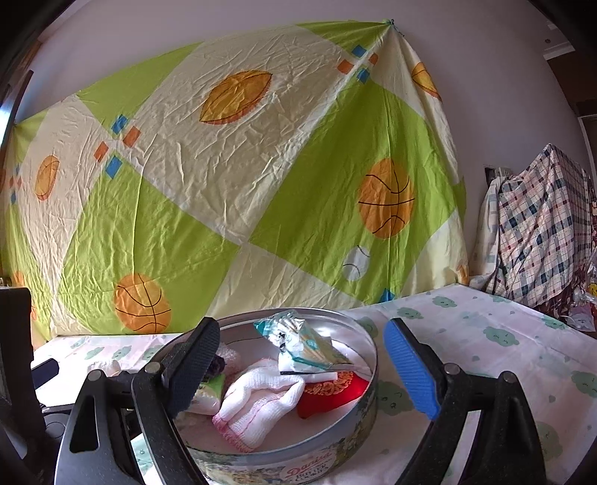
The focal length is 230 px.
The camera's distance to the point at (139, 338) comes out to 39.6 cm.
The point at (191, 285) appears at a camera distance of 40.3 cm.
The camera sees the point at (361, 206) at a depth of 43.4 cm.
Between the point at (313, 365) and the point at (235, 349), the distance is 21.5 cm.
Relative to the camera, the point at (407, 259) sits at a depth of 45.9 cm.
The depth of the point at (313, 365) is 16.3 cm.
